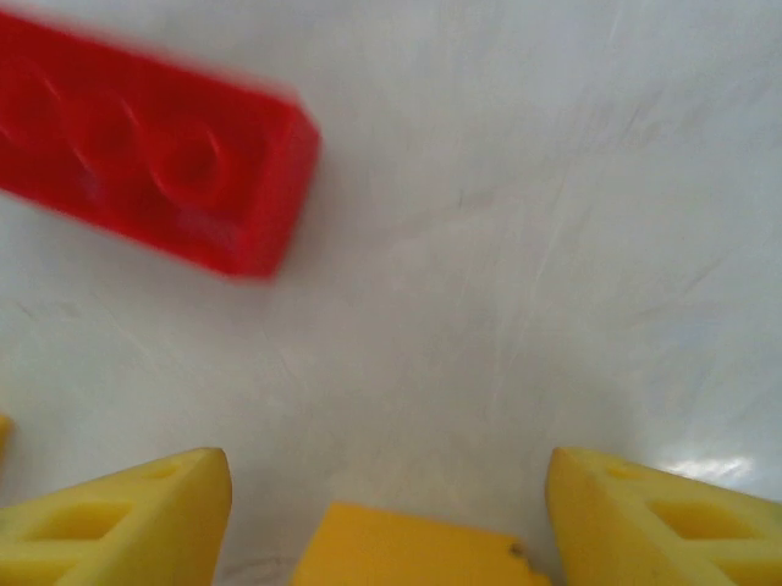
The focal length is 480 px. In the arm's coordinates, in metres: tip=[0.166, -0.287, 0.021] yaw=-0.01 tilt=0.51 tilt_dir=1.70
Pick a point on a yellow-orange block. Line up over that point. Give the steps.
Yellow-orange block: pixel (416, 549)
Going straight down, the gripper lands at: (389, 466)
Offset right in the picture ≈ 0.006 m
Offset up in the picture ≈ -0.012 m
Picture right, in the arm's axes = (cos(yaw), sin(yaw)) = (cos(-0.01), sin(-0.01)) = (1.000, -0.010)
Picture up, in the arm's axes = (-sin(yaw), cos(yaw)) = (0.010, 1.000)
Move = offset right · picture right + offset up · picture up = 0.006 · (1.000, -0.010) + (-0.012) · (0.010, 1.000) = (0.006, -0.012) m
New position = tip + move = (0.166, -0.287) + (0.006, -0.012) = (0.172, -0.299) m
Length of the move = √(0.006² + (-0.012)²) = 0.013 m
Lined up before moving (within 0.02 m)? 0.013 < 0.02, so yes
